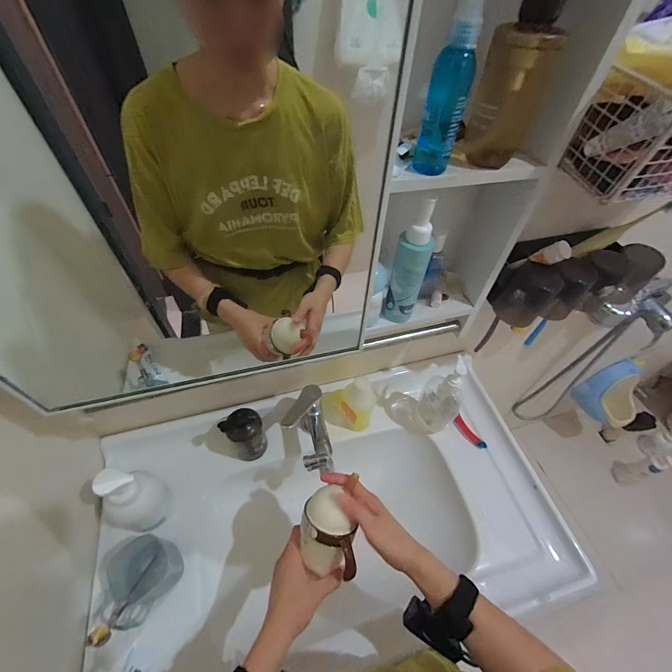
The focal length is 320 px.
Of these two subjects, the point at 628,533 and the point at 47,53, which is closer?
the point at 47,53

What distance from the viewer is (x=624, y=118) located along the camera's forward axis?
0.285 m

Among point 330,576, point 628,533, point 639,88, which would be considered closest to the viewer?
point 639,88

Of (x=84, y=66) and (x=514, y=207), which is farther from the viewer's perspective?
(x=84, y=66)

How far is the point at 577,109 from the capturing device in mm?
300

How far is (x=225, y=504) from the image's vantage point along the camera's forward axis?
0.622 m

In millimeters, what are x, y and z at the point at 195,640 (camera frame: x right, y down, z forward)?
(-213, 465, 492)

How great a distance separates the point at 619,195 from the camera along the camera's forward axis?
1.035 feet

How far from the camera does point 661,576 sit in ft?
4.037

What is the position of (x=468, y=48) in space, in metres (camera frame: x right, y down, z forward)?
(0.101, -0.220, 0.246)

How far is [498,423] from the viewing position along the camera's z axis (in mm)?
699

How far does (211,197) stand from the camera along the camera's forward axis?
2.014 ft

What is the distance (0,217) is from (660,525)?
7.341 ft

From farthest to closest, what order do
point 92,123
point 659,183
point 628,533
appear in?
point 628,533, point 92,123, point 659,183

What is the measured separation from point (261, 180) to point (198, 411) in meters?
0.461

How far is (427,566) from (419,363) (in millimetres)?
468

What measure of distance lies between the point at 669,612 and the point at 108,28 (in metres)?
2.700

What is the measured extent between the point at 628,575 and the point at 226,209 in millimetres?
1850

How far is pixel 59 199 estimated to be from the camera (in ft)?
2.182

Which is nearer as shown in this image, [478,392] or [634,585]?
[478,392]

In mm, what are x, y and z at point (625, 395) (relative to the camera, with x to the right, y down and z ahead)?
(1089, 223, 1214)

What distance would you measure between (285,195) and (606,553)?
5.647 ft

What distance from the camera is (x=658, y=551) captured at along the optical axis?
50.81 inches
